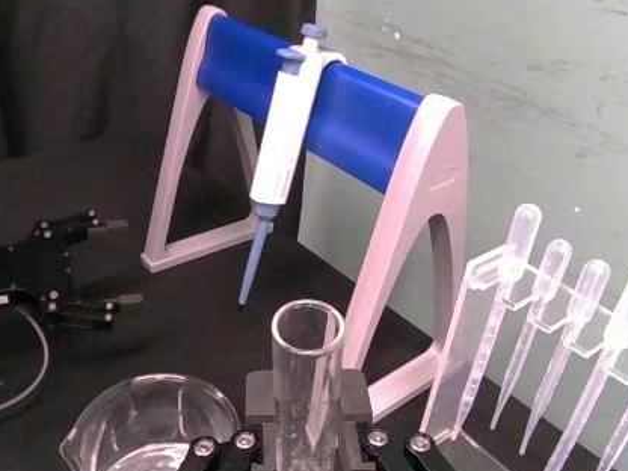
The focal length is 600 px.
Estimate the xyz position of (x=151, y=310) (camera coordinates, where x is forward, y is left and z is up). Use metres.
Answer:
(0.601, 0.167, -0.076)

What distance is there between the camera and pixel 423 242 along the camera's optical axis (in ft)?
3.221

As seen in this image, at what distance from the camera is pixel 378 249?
0.414m

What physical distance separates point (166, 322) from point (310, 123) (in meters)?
0.262

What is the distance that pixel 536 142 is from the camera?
2.559 ft

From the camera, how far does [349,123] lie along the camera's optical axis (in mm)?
431

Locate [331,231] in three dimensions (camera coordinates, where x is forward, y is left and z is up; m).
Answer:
(1.144, -0.031, 0.008)

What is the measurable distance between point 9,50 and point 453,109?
0.663 m

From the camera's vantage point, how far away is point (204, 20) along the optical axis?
54.8cm

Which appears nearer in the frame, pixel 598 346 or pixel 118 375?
pixel 598 346

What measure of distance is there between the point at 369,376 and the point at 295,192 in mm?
588

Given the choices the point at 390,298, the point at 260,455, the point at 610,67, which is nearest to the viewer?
the point at 260,455

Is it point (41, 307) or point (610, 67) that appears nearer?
point (41, 307)

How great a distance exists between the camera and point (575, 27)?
0.697 meters

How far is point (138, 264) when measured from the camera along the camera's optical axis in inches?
25.94

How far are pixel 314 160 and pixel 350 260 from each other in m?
0.198

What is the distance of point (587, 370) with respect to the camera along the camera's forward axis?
78.8 cm

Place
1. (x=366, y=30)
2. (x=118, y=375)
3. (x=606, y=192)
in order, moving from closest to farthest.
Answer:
1. (x=118, y=375)
2. (x=606, y=192)
3. (x=366, y=30)

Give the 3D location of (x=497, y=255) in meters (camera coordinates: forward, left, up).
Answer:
(0.398, -0.118, -0.013)

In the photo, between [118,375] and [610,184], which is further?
[610,184]

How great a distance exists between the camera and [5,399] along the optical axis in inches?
19.09

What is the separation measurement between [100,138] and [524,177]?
0.631 metres

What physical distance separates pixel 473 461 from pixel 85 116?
2.365 ft
